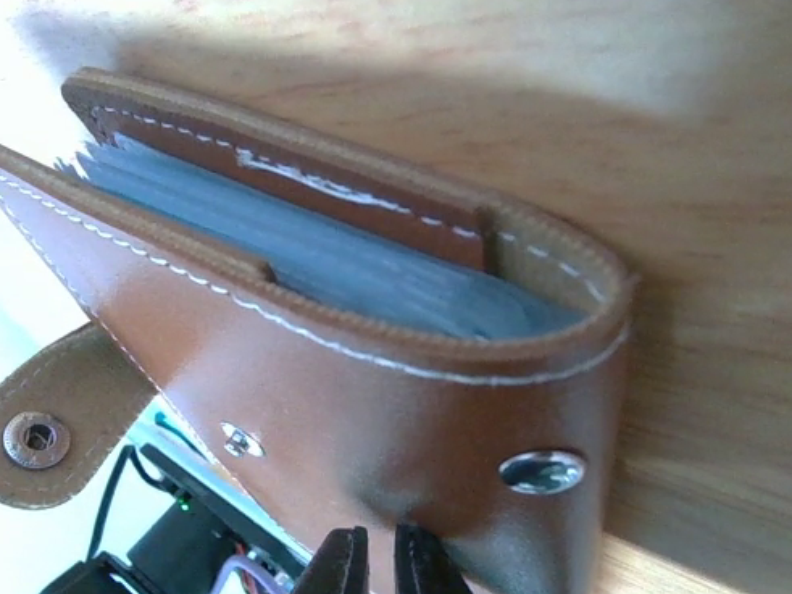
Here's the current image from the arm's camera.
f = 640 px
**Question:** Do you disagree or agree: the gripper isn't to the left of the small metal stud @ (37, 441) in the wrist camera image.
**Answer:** agree

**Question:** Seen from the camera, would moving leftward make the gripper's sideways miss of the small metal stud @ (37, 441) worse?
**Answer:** no

